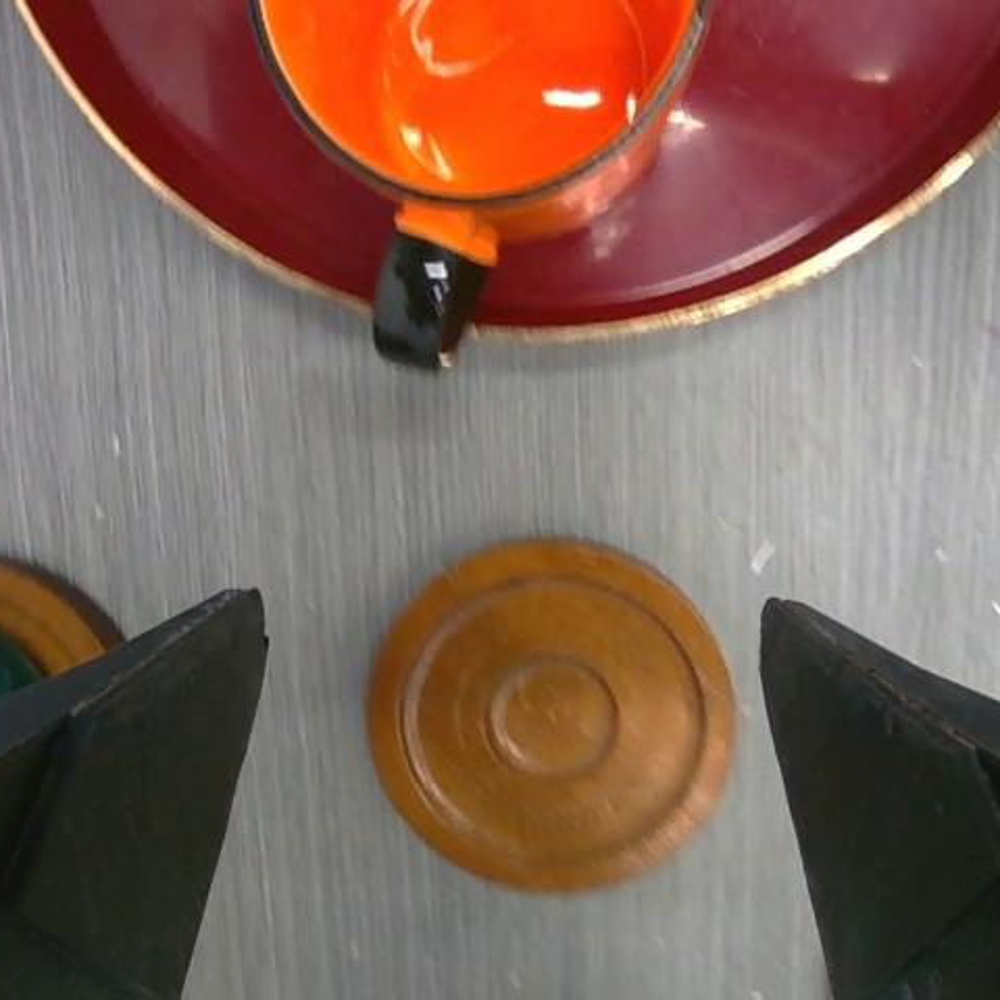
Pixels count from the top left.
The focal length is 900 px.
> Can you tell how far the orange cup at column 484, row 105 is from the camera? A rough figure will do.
25 cm
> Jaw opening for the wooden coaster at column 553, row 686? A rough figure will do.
11 cm
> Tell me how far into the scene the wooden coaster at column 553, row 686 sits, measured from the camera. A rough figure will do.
27 cm
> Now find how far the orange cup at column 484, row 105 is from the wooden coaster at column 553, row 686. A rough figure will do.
17 cm
